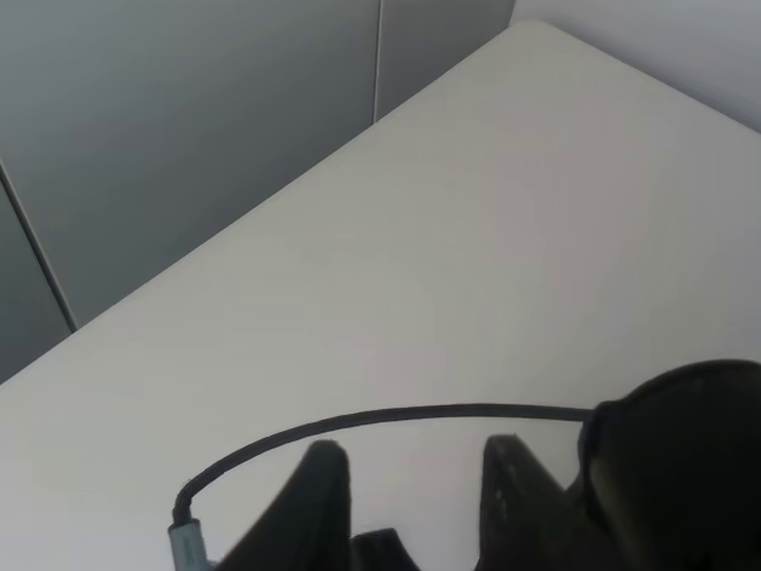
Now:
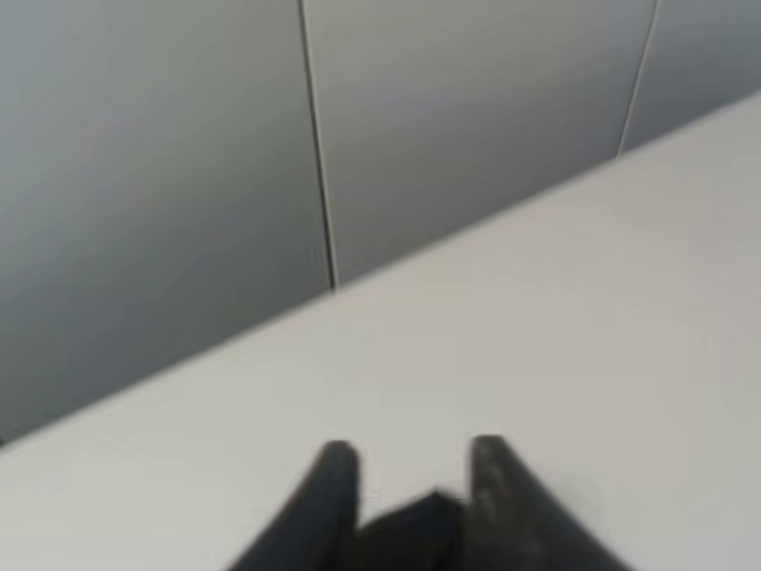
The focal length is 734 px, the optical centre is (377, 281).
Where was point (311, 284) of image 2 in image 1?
[40, 326]
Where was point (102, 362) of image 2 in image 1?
out of view
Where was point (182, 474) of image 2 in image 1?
out of view
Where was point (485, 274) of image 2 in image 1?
[247, 289]
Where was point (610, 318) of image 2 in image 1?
[397, 315]
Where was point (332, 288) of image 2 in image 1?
[70, 323]
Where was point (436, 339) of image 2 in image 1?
[200, 389]
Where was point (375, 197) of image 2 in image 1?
[98, 207]
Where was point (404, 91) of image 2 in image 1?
[99, 73]
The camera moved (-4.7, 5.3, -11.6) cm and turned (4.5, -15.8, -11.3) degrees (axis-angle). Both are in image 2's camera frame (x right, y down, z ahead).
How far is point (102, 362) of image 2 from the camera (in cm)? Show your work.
Same point in image 1: out of view, so can't triangulate
Estimated depth ≈ 80.0 cm
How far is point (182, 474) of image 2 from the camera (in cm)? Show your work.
Same point in image 1: out of view, so can't triangulate
Estimated depth ≈ 56.9 cm
